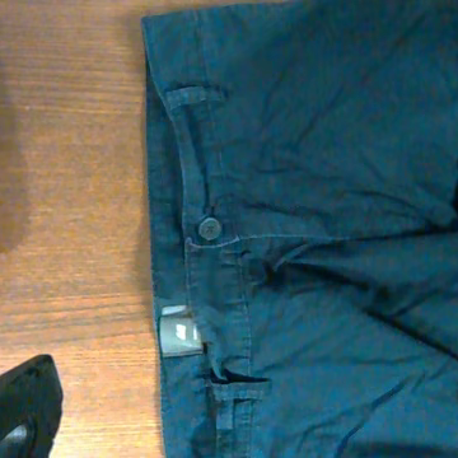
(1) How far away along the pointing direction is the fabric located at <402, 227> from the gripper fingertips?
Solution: 0.221 m
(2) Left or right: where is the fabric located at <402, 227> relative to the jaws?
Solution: Right
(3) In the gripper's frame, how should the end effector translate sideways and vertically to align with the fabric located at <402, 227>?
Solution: 0.109 m to the right, 0.068 m down
